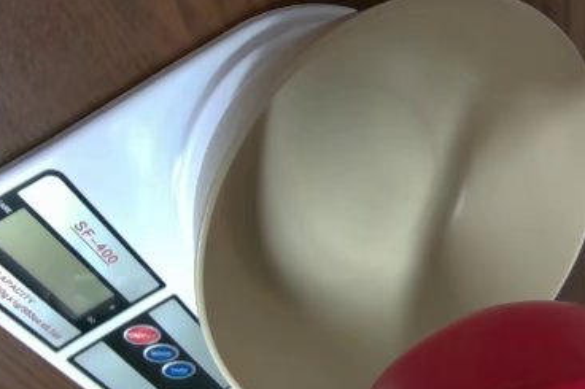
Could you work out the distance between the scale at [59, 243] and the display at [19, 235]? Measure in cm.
1.4 cm
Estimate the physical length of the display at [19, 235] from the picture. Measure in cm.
5.0 cm
